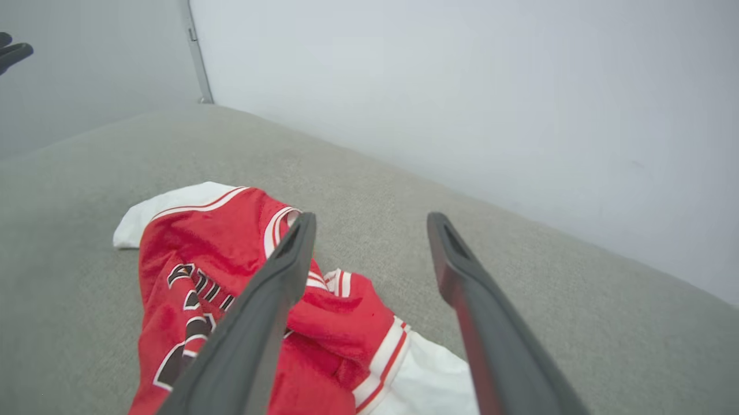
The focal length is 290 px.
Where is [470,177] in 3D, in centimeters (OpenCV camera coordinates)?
(22.8, -6.0, 62.1)

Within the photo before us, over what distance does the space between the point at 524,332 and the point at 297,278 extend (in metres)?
0.06

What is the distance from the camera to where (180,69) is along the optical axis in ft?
2.92

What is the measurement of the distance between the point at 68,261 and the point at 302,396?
30.3cm

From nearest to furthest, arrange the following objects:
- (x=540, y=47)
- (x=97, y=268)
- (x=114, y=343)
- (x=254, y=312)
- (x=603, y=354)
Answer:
(x=254, y=312)
(x=114, y=343)
(x=603, y=354)
(x=97, y=268)
(x=540, y=47)

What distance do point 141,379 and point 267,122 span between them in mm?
532

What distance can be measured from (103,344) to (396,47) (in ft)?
2.07

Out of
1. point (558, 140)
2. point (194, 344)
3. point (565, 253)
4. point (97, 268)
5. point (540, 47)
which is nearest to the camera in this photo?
point (194, 344)

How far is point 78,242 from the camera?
0.30m

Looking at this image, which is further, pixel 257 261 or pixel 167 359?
pixel 257 261

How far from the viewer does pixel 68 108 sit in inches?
27.01

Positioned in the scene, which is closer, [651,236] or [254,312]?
[254,312]

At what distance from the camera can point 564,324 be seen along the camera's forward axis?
27.0cm

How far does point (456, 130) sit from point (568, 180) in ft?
0.76

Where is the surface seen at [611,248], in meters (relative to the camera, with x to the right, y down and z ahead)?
(0.475, 0.086, 0.532)

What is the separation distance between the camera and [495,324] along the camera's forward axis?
0.07 m

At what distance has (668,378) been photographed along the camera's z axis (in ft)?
0.78

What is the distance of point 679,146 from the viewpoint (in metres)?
0.41

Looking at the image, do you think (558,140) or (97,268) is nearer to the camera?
(97,268)

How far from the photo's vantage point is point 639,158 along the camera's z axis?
0.45 meters

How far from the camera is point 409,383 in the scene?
0.18 meters

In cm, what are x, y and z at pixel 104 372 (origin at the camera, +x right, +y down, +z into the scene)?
(-21.1, 13.4, 21.2)

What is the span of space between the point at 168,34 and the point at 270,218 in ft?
2.86
